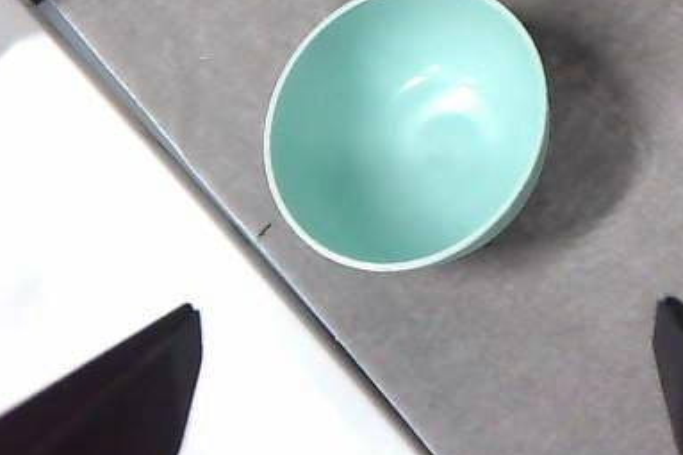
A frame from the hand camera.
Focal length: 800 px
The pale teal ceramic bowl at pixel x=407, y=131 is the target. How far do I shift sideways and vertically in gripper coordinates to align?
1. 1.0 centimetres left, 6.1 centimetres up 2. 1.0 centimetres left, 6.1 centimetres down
2
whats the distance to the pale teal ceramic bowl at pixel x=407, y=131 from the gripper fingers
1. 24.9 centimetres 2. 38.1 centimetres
1
